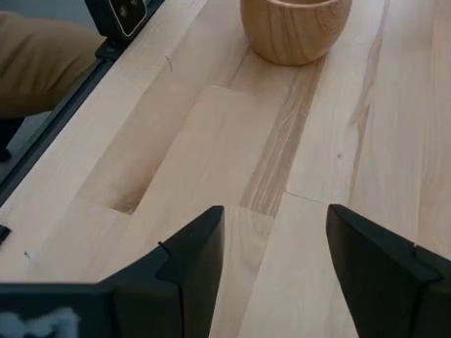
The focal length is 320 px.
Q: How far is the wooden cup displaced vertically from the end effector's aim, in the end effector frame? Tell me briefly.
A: Roughly 77 mm up.
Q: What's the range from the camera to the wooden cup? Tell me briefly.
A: It's roughly 238 mm from the lens.
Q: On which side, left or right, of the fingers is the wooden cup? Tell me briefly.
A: Pretty sure it's right.
